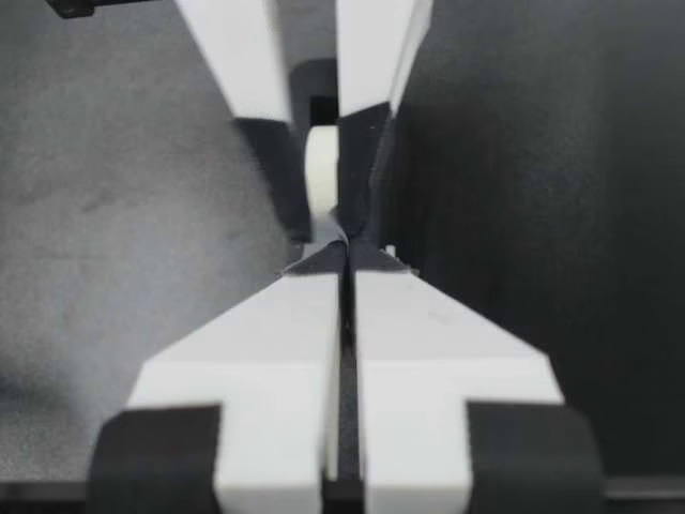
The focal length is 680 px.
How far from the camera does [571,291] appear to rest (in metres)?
0.38

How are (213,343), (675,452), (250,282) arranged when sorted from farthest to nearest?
(250,282) → (675,452) → (213,343)

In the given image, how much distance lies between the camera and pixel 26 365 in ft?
1.41

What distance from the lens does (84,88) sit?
0.48 metres

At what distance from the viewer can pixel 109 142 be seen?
0.46 meters

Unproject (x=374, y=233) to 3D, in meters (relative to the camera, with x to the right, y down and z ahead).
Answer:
(0.019, -0.018, 0.370)

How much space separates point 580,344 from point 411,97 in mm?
180

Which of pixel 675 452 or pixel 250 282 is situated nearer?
pixel 675 452

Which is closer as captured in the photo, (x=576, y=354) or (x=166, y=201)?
(x=576, y=354)

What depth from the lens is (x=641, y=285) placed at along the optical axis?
0.37 m

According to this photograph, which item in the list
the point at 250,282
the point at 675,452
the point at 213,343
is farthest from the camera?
the point at 250,282

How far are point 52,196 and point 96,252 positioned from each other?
0.180 feet

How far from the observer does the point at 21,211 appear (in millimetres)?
460

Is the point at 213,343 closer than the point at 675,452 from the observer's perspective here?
Yes

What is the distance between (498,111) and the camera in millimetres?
414

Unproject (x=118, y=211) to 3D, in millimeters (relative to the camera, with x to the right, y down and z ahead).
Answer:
(-145, -36, 447)

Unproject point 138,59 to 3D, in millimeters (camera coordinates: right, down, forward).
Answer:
(-140, -145, 475)

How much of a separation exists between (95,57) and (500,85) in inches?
11.06

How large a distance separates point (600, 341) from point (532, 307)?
4.0 cm

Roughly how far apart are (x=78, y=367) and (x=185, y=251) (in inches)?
3.86

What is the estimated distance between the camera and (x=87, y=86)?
0.48m

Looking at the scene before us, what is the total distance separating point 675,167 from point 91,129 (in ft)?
1.22

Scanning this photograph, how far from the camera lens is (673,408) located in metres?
0.35
